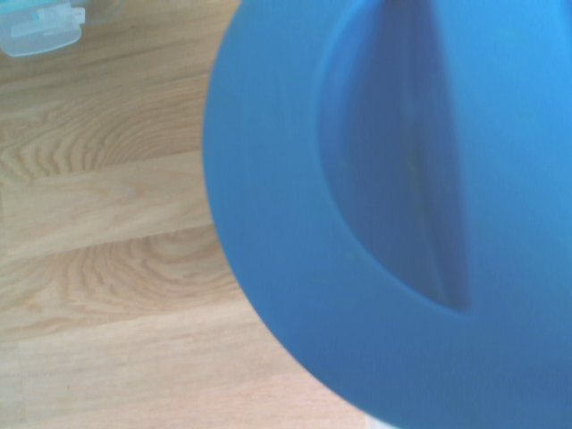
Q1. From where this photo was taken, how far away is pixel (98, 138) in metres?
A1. 0.359 metres.

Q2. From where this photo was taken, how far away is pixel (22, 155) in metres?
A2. 0.358 metres.

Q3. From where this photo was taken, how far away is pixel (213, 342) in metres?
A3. 0.339 metres.

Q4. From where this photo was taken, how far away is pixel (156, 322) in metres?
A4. 0.341 metres.

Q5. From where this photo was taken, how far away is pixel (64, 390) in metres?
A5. 0.336 metres.

